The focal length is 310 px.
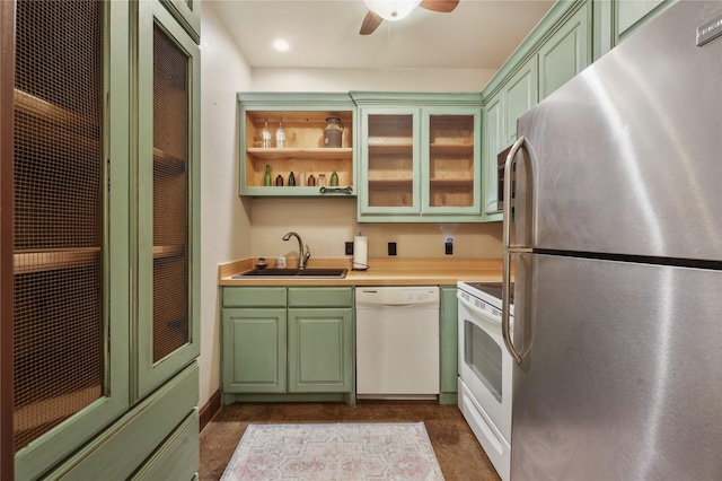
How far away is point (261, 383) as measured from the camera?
7.19ft

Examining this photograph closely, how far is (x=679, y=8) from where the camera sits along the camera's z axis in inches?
20.6

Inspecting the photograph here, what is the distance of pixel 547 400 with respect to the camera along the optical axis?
0.83 meters

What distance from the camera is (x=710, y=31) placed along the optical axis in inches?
18.9

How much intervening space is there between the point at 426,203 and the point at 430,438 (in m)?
1.66

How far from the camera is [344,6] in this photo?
6.72ft

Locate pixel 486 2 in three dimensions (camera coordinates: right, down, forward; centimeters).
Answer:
(82, -155, 203)

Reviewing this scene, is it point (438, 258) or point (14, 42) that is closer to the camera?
point (14, 42)

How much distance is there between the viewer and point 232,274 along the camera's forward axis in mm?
2344

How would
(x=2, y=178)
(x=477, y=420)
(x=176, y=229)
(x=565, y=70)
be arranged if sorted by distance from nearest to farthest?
(x=2, y=178) → (x=176, y=229) → (x=565, y=70) → (x=477, y=420)

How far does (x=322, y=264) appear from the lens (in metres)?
2.79

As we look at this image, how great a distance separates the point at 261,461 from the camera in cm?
169

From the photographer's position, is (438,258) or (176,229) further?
(438,258)

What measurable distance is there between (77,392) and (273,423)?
1.70m

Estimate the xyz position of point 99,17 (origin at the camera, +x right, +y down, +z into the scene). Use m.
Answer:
(-0.52, -0.44, 0.62)

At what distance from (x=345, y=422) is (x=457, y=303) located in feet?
3.61

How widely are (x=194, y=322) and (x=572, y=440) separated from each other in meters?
1.12

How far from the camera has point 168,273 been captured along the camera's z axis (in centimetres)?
90

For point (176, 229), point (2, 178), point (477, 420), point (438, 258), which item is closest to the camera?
point (2, 178)

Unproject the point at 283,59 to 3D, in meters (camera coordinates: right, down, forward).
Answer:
(-0.67, -1.57, 2.68)

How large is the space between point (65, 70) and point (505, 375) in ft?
5.94

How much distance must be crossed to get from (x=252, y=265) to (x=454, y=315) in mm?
1758

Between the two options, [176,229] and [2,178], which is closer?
[2,178]
